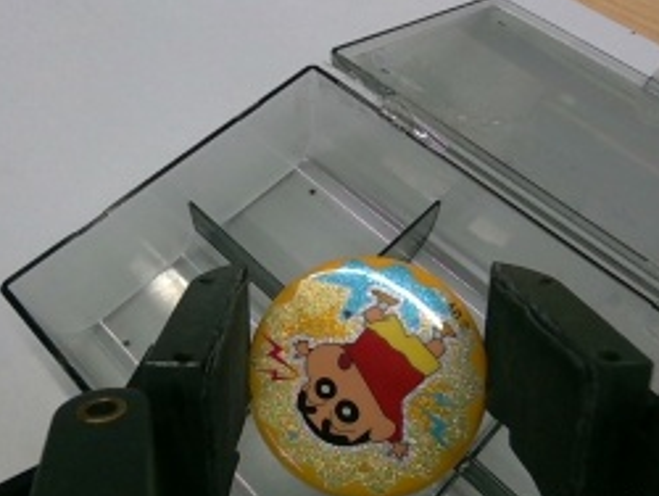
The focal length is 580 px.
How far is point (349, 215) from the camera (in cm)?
21.7
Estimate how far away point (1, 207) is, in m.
0.224
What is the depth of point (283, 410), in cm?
9.0
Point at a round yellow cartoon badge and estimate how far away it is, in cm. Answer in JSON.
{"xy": [367, 365], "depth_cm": 8.7}
